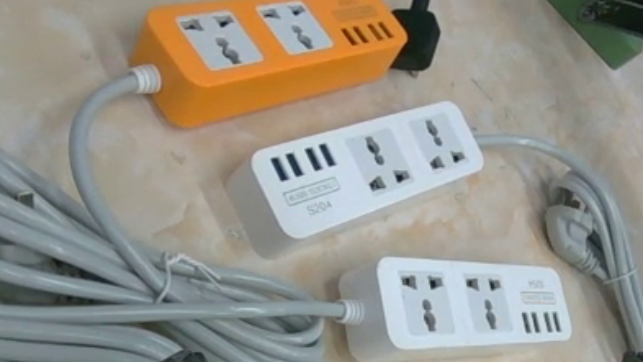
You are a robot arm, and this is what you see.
Calling sorted(objects, key=lambda o: o.y) on pixel coordinates with y pointing down, which is last, the white power strip at x=336, y=176 or the black plug at x=418, y=20? -> The white power strip.
Which vertical edge of the frame is not the closest one to the black plug at x=418, y=20, left or right? -> Left.
In a selfie-style mirrored version of this photo, is the black plug at x=418, y=20 on the right side? -> No.
